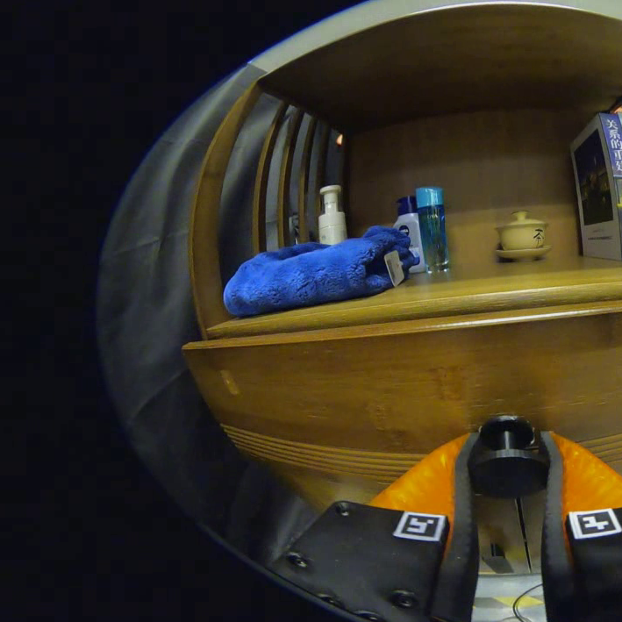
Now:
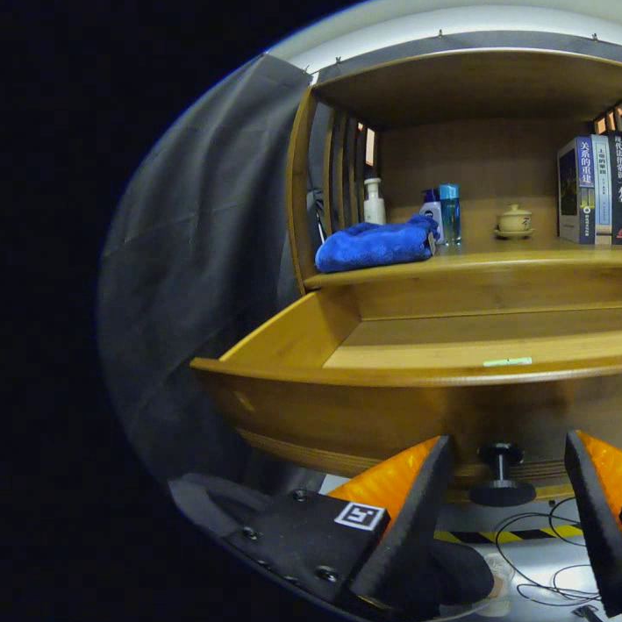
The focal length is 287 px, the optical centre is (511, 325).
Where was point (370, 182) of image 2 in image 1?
[327, 191]
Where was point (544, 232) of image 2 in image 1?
[562, 249]
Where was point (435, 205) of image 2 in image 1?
[412, 218]
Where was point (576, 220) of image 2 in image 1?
[613, 227]
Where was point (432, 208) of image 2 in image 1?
[408, 222]
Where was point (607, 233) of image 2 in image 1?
out of view
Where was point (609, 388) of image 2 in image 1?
moved
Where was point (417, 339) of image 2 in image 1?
hidden
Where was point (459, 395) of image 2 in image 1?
moved
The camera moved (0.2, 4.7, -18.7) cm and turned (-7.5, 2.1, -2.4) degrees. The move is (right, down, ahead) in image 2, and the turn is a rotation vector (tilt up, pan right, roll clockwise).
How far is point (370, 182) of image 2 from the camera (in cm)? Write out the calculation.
Match in image 1: (327, 191)
Lens distortion: too large to triangulate
Depth ≈ 48.2 cm
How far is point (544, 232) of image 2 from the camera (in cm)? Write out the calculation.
Match in image 1: (562, 249)
Lens distortion: too large to triangulate
Depth ≈ 68.5 cm
